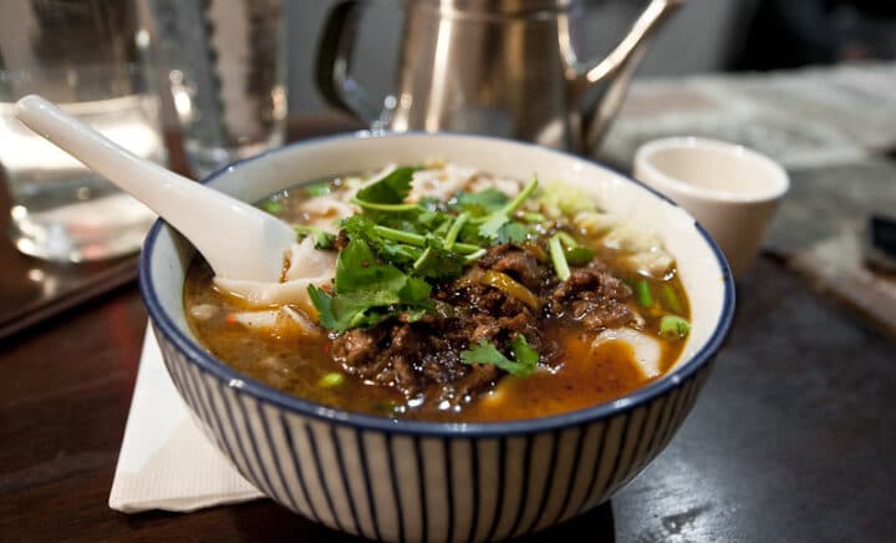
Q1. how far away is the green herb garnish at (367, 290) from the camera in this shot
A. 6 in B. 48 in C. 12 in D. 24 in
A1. C

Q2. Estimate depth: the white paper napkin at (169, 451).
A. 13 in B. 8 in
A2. A

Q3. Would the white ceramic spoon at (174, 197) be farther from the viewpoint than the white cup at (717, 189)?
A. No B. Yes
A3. A

